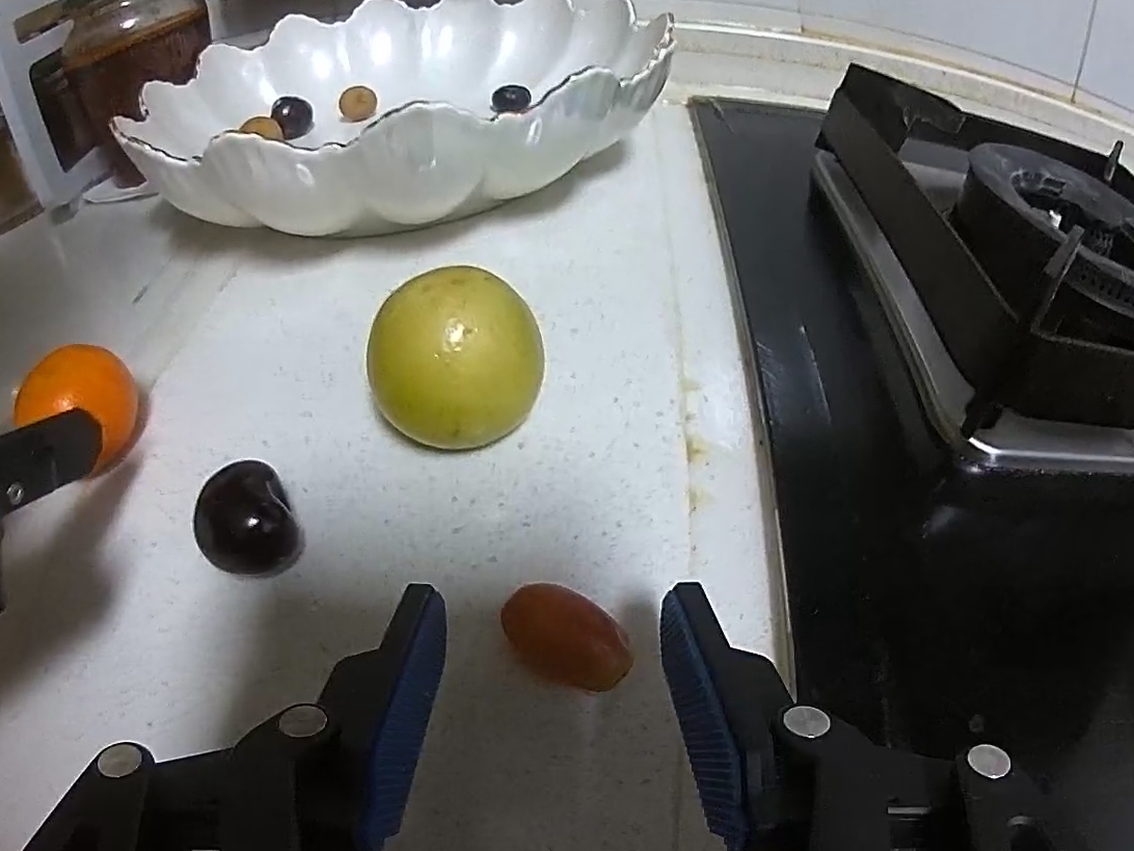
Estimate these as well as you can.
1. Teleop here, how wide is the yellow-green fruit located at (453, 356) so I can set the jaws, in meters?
Probably around 0.046m.
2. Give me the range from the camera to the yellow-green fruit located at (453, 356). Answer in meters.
It's about 0.151m away.
